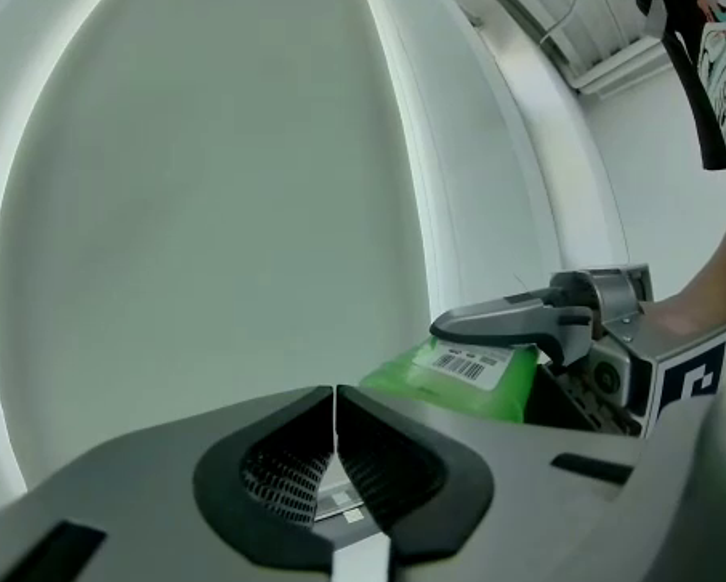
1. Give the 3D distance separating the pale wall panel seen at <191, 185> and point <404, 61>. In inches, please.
About 25.5 inches
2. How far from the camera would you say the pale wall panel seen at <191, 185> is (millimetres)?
About 264 millimetres
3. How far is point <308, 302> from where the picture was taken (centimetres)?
About 34.9 centimetres
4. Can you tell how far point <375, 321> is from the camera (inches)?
About 16.0 inches
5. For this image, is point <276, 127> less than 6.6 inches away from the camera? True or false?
False
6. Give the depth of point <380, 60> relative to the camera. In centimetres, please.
About 45.5 centimetres
